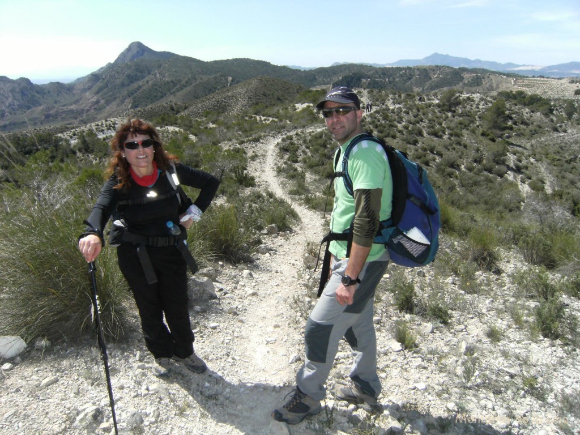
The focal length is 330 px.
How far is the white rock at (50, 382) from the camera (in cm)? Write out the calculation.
Endpoints: (40, 385), (58, 377)
Real size ~ 14.3 cm
Size in the image = sqrt((58 - 40)**2 + (385 - 377)**2) = 20 px
Depth = focal length * real size / size in the image = 330 * 14.3 / 20 = 235.9 cm
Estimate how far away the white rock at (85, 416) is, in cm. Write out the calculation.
Endpoints: (98, 407), (77, 428)
Real size ~ 19.6 cm
Size in the image = sqrt((98 - 77)**2 + (428 - 407)**2) = 30 px
Depth = focal length * real size / size in the image = 330 * 19.6 / 30 = 215.6 cm
